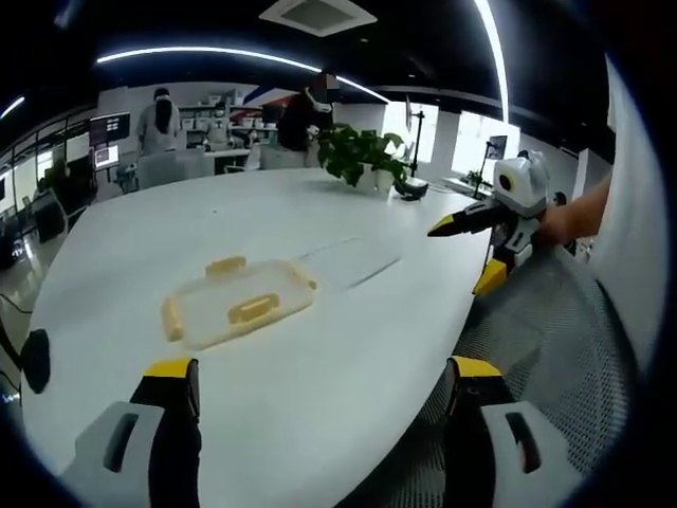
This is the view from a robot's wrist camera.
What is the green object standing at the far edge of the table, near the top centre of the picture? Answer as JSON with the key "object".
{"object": "potted plant"}
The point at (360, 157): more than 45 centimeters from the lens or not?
yes
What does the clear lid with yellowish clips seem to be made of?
It seems to be made of plastic.
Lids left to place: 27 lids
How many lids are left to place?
27 lids
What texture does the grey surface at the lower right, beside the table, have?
Fine mesh
